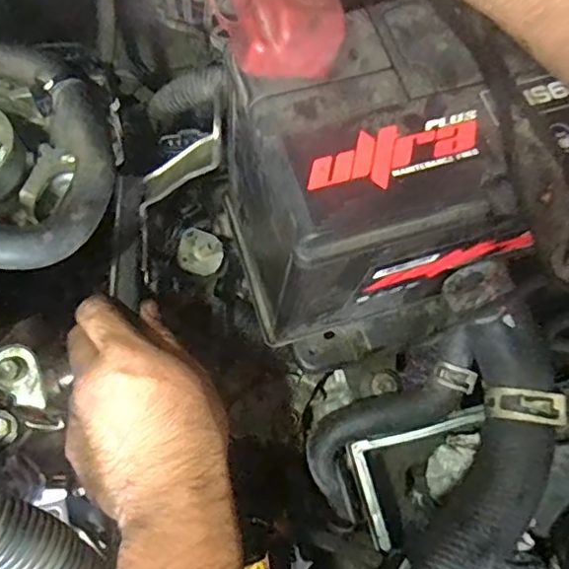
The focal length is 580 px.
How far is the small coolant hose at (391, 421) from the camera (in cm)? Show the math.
Endpoints: (469, 328), (320, 492)
True size ≈ 15.1 cm
Apparent size = sqrt((469 - 320)^2 + (492 - 328)^2) = 222 px
Depth = focal length * true size / apparent size = 580 * 15.1 / 222 = 39.5 cm
